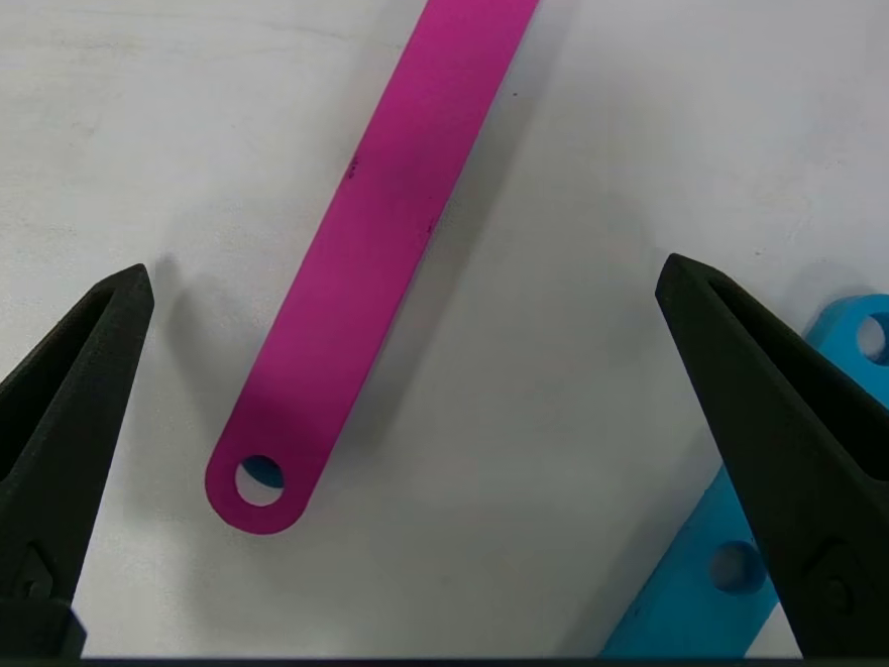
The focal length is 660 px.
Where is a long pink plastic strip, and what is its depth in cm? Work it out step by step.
Position in the image: (346, 292)
Opposite edges: (330, 203), (424, 247)
Span in pixels = √((424 - 330)² + (247 - 203)²) = 104 px
True span ≈ 2.1 cm
Distance from the camera = focal length × true span / span in pixels = 660 × 2.1 / 104 = 13.3 cm
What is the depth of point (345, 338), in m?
0.130
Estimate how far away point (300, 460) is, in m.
0.128
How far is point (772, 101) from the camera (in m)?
0.140
